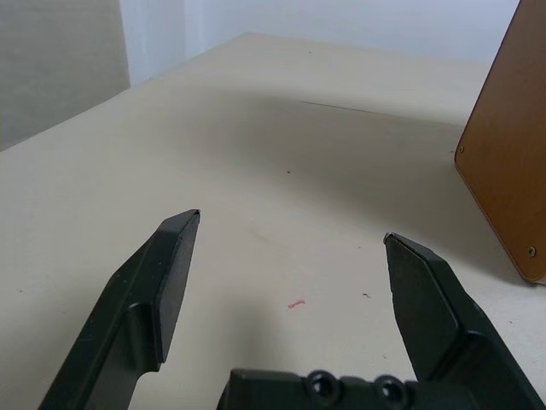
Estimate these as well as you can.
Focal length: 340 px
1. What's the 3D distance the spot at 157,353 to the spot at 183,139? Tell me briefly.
Close to 229 mm.
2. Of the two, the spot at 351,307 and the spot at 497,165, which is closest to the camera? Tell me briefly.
Should be the spot at 351,307.
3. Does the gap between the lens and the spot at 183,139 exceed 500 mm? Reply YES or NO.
NO.
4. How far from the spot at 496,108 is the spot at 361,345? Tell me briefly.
roughly 193 mm
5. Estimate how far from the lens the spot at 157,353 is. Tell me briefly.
Somewhere near 73 mm.
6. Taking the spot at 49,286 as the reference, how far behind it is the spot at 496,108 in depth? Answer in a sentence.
The gap is 82 mm.
